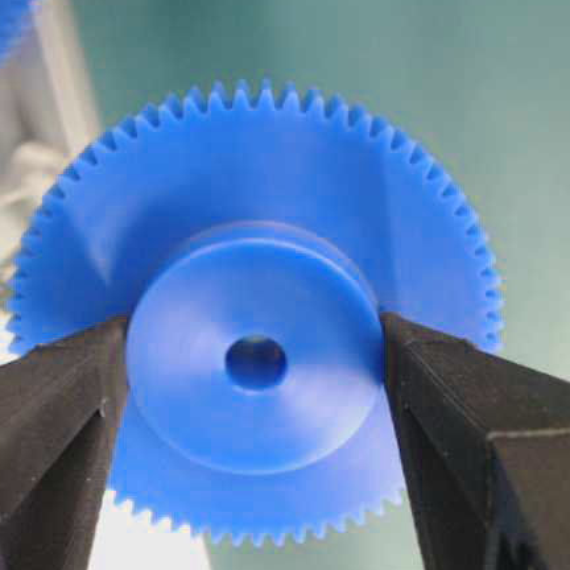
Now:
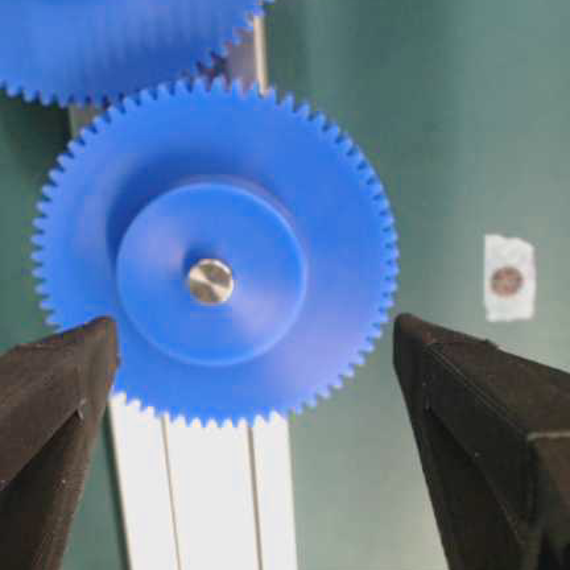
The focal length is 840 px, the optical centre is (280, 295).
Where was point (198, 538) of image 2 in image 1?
[105, 540]
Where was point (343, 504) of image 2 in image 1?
hidden
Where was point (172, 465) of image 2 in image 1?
hidden
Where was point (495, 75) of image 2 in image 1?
[335, 43]
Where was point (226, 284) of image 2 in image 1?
moved
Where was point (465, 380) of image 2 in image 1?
on the gripper
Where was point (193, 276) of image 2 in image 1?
moved
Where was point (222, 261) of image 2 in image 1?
moved
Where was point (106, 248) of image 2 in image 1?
moved
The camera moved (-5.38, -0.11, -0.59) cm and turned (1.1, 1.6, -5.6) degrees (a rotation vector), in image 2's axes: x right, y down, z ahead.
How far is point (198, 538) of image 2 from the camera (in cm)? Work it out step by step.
Match in image 1: (105, 540)
Lens distortion: small
Corrected for the turn = (105, 540) rotated by (-1.1, -1.6, 5.6) degrees = (55, 540)
Disparity in x = 55 - 198 = -143 px
Pixels from centre = 55 - 280 = -225 px
Depth = (focal length * move right - pixels from centre * move ahead) / disparity = (840 * (-5.38) - (-225) * (-0.59)) / (-143) = (-4519.2 - 132.75) / (-143) = -4651.95 / (-143) = 32.5 cm
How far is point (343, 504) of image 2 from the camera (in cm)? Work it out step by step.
Match in image 1: hidden, so can't triangulate
Depth ~ 33.4 cm
